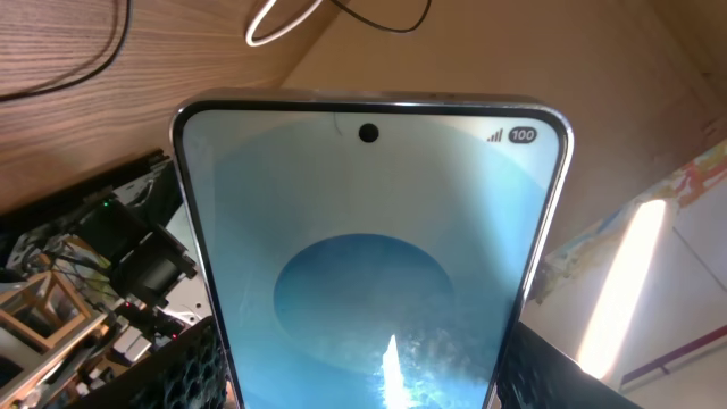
Query: So is the phone near <369, 261> further from the camera than 6 inches, would you say? Answer in JSON.
Result: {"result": false}
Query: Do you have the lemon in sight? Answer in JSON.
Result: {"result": false}
Query: Guess how far the spot at <708, 118> is from the lens. Report lengths in inches. Answer in JSON.
Result: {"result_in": 29.9}
